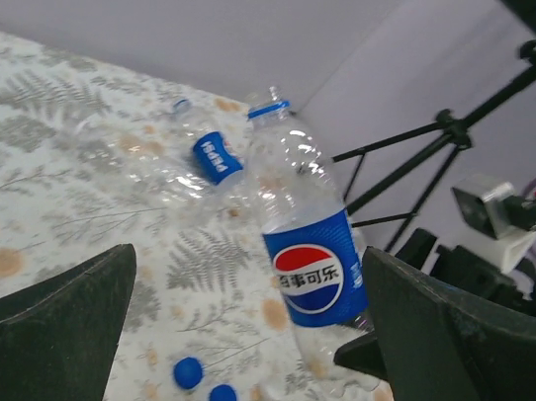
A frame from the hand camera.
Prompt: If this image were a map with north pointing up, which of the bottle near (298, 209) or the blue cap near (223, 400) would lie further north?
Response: the bottle

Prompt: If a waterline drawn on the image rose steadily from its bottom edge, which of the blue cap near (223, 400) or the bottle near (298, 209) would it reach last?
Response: the bottle

